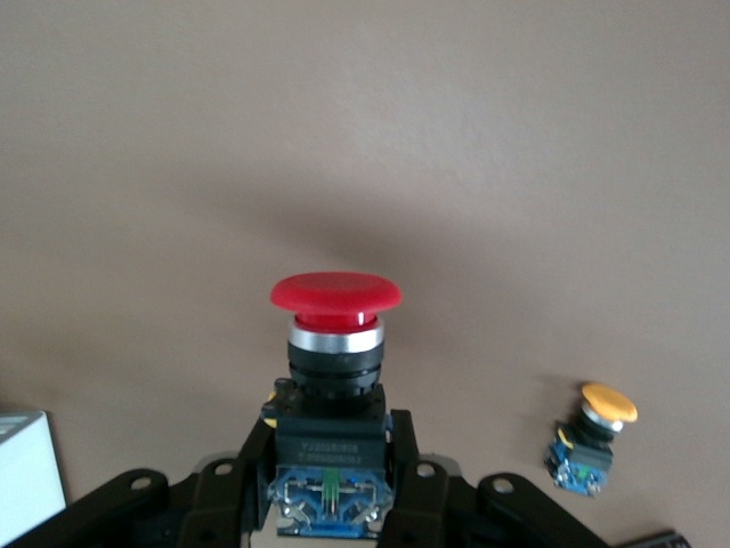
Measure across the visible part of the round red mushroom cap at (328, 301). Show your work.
True size ≈ 3.9 cm
Edges: (272, 301), (399, 301)
Size in pixels = 399 - 272 = 127 px
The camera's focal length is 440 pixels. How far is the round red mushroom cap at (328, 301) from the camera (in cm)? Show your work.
Depth = focal length * true size / size in pixels = 440 * 3.9 / 127 = 13.5 cm
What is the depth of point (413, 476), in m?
0.114
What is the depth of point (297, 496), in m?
0.133
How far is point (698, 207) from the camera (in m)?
0.307
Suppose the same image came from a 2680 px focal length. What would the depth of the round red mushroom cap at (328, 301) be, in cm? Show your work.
Depth = focal length * true size / size in pixels = 2680 * 3.9 / 127 = 82.3 cm
